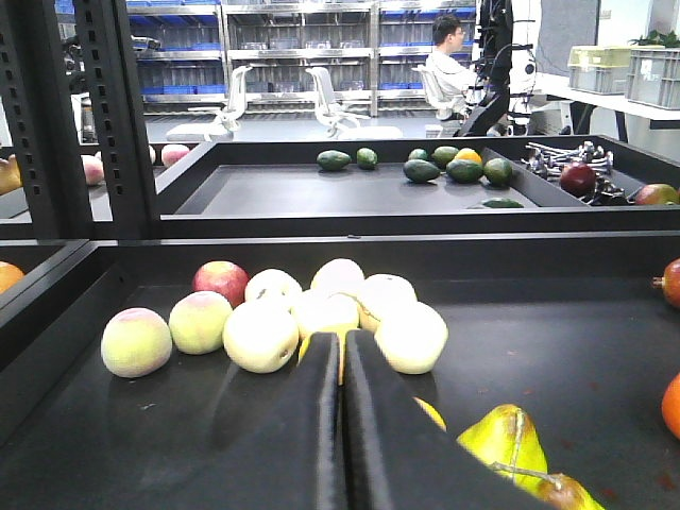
Prompt: Quick check: how far is the spot at pixel 549,176 from the spot at pixel 111,486, in cm?
Response: Roughly 120.1 cm

Prompt: The spot at pixel 666,75 vs the spot at pixel 272,282: how much deeper into the scene is the first, in cm?
Response: Roughly 132.5 cm

Prompt: Which one is farther, camera-wise: the spot at pixel 526,366 or the spot at pixel 511,455?
Response: The spot at pixel 526,366

Prompt: How far is the spot at pixel 111,486 from where the picture was taken, in cm?
Response: Roughly 46.0 cm

Prompt: Need depth of the spot at pixel 62,319 from the camera. Use cm.
Response: Roughly 66.3 cm

Prompt: i need the depth for the spot at pixel 549,176
Use cm.
Response: Roughly 133.5 cm

Prompt: Say how far the spot at pixel 526,366 is from the spot at pixel 62,319. Use cm.
Response: Roughly 56.8 cm

